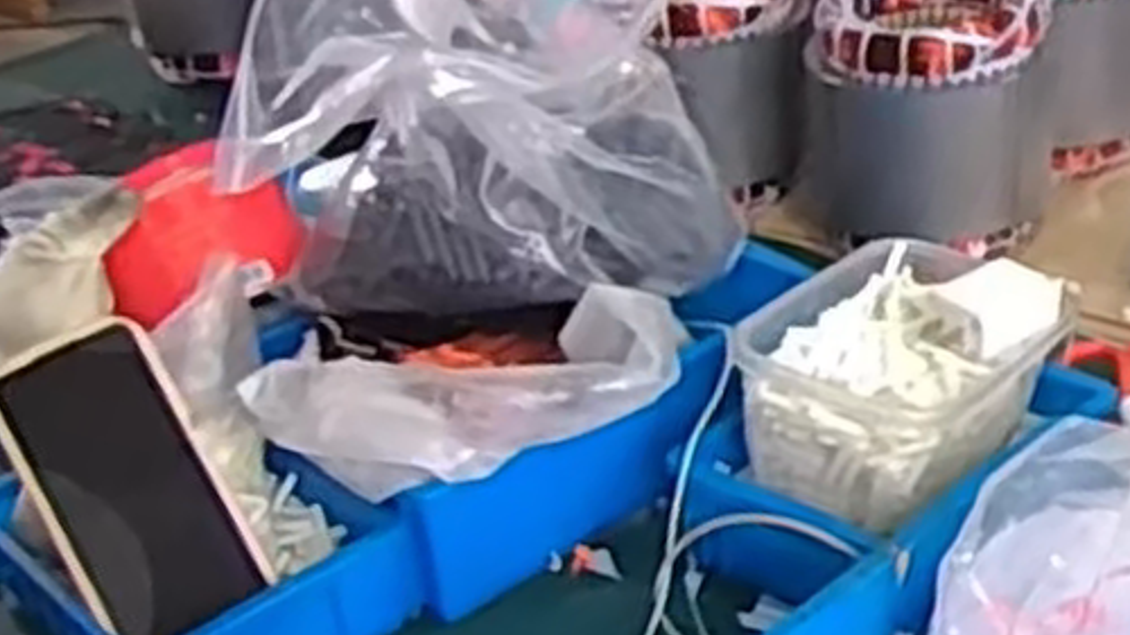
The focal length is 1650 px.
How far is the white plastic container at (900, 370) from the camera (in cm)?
82.6
